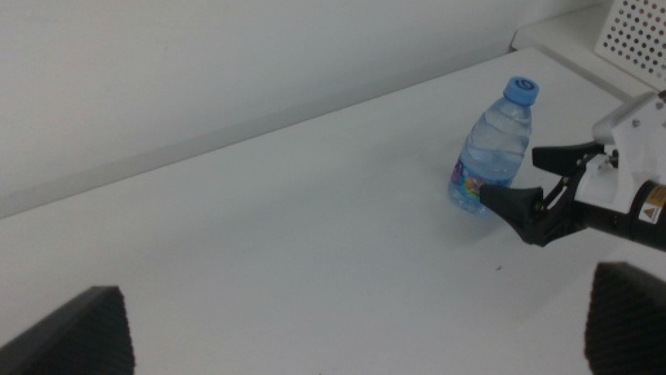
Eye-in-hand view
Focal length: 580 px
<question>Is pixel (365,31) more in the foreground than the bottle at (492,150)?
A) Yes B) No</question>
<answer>B</answer>
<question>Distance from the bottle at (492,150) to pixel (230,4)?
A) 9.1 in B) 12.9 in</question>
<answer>B</answer>
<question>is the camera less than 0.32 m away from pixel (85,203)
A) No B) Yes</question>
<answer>A</answer>
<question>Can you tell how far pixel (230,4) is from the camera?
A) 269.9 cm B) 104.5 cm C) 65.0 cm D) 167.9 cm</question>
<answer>C</answer>
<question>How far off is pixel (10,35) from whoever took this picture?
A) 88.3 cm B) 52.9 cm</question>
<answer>B</answer>
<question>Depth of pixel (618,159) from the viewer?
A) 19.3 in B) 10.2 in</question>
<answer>A</answer>
